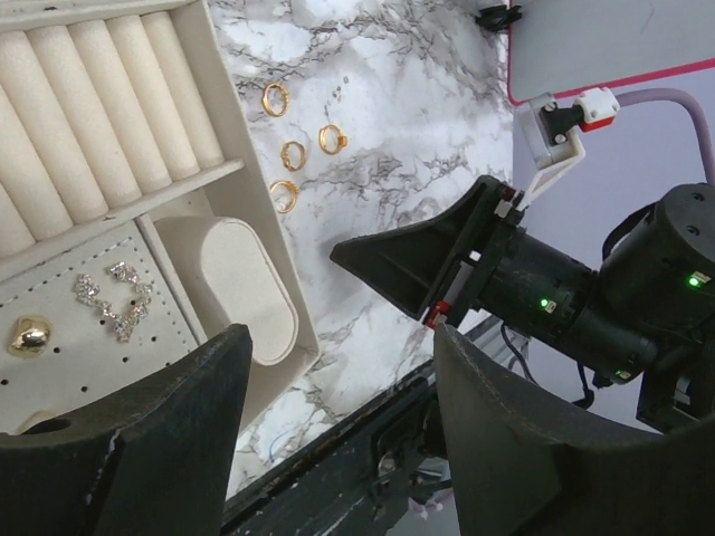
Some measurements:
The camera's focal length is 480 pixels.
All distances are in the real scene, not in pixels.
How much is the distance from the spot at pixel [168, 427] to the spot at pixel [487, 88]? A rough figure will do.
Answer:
Around 59 centimetres, point to point.
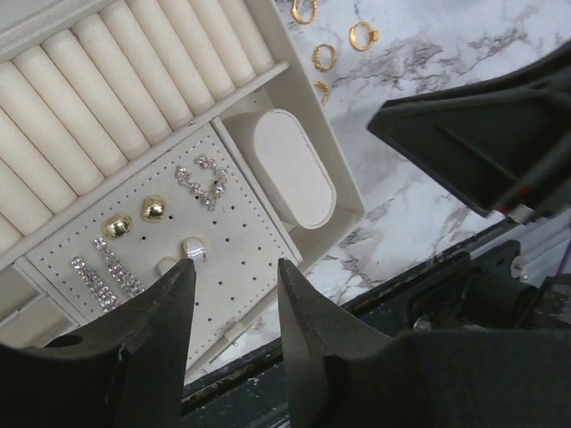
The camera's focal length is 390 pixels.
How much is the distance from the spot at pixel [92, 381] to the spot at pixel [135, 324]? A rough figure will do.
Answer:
Around 3 centimetres, point to point.
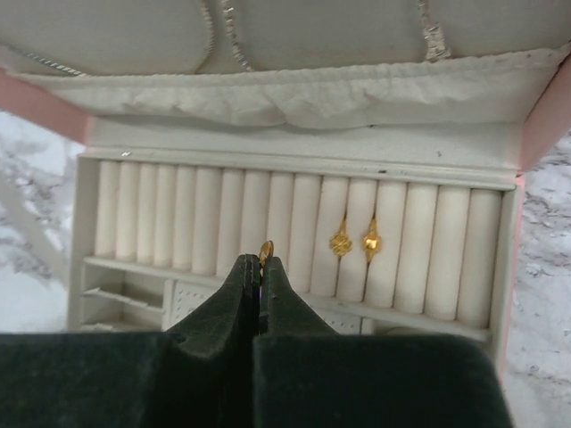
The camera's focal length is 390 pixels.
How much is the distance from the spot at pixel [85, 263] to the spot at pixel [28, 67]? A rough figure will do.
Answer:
Around 11 centimetres, point to point.
